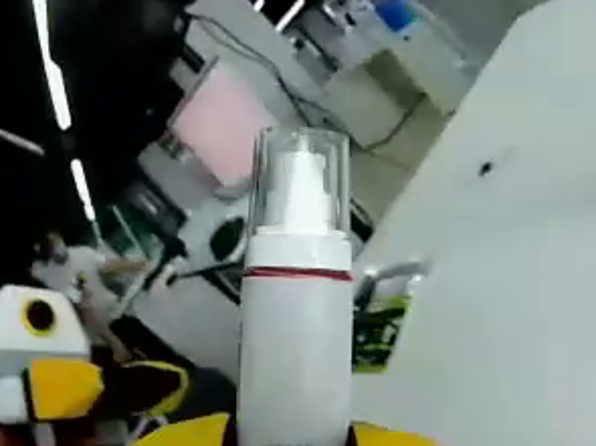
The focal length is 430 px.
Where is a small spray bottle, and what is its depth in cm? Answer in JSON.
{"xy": [295, 291], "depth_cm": 10.3}
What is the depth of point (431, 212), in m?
0.54
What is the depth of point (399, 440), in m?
0.09
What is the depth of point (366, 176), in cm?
350.5
